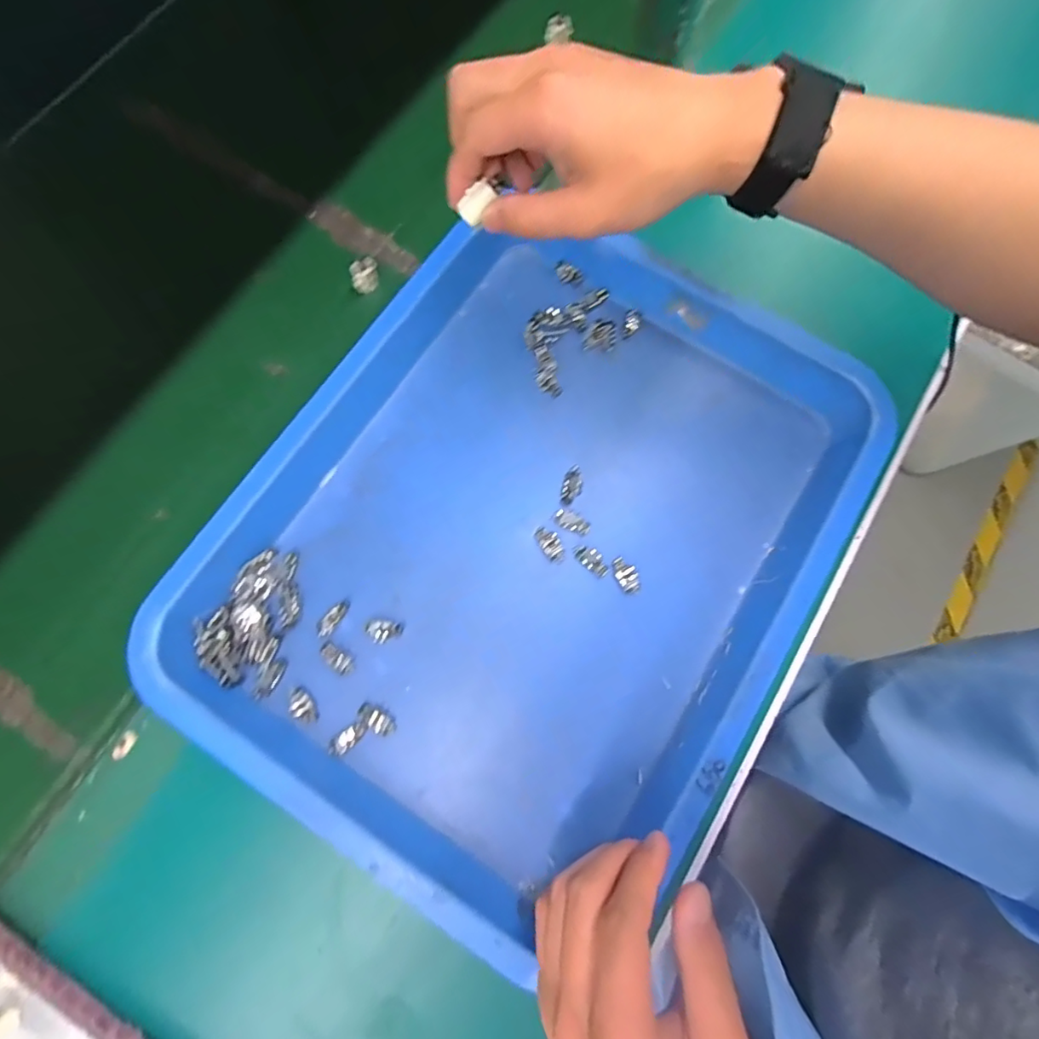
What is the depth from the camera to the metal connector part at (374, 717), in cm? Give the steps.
Edges: (358, 709), (393, 730)
Real size parallel to the image plane ≈ 2.6 cm
Apparent size = √((393 − 358)² + (730 − 709)²) = 41 px
Focal length ≈ 540 px
Distance = focal length × real size ÷ apparent size = 540 × 2.6 ÷ 41 = 34.2 cm
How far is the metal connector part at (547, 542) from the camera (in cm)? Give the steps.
Edges: (540, 527), (559, 561)
Real size parallel to the image plane ≈ 2.6 cm
Apparent size = √((559 − 540)² + (561 − 527)²) = 39 px
Distance = focal length × real size ÷ apparent size = 540 × 2.6 ÷ 39 = 36.0 cm
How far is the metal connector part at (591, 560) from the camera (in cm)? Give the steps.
Edges: (578, 547), (607, 573)
Real size parallel to the image plane ≈ 2.6 cm
Apparent size = √((607 − 578)² + (573 − 547)²) = 39 px
Distance = focal length × real size ÷ apparent size = 540 × 2.6 ÷ 39 = 36.0 cm
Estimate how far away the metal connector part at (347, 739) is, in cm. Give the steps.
Edges: (331, 753), (363, 724)
Real size parallel to the image plane ≈ 2.7 cm
Apparent size = √((363 − 331)² + (753 − 724)²) = 43 px
Distance = focal length × real size ÷ apparent size = 540 × 2.7 ÷ 43 = 33.9 cm
